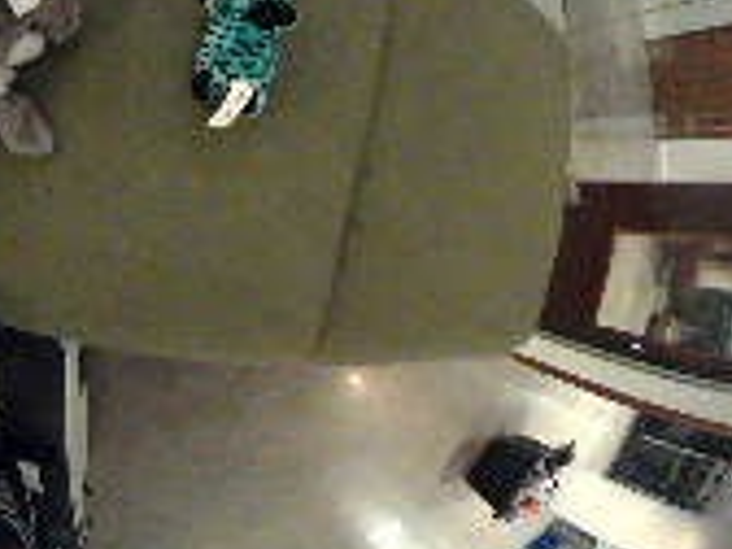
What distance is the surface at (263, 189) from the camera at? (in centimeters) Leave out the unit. 32.9
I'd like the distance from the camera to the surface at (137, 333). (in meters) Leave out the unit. 0.300
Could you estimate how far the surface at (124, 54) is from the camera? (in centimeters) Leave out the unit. 20.5
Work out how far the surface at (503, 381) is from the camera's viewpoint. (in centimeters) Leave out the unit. 173.8
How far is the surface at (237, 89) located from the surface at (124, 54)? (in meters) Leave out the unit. 0.138
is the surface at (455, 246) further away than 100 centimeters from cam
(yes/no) No
